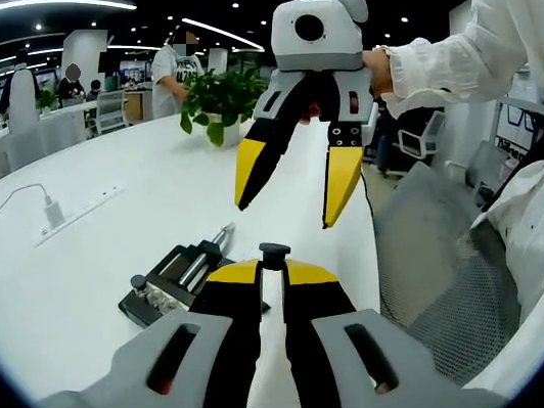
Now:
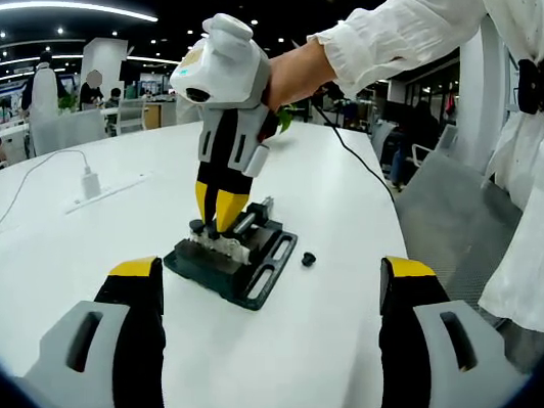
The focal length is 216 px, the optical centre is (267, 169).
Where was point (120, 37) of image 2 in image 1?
[99, 27]
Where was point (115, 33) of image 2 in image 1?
[94, 23]
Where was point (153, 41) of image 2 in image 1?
[133, 29]
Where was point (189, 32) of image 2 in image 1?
[169, 17]
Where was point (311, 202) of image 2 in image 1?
[278, 223]
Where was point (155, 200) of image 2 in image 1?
[115, 228]
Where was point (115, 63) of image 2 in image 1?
[94, 55]
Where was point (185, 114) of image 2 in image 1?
[161, 106]
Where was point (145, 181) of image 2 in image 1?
[108, 201]
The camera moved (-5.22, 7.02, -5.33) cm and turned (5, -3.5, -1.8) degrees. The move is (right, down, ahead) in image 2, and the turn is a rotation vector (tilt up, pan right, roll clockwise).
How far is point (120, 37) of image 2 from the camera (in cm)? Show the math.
Match in image 1: (99, 27)
Lens distortion: too large to triangulate
Depth by eye ≈ 417.4 cm
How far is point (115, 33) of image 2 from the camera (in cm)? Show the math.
Match in image 1: (94, 23)
Lens distortion: too large to triangulate
Depth by eye ≈ 387.0 cm
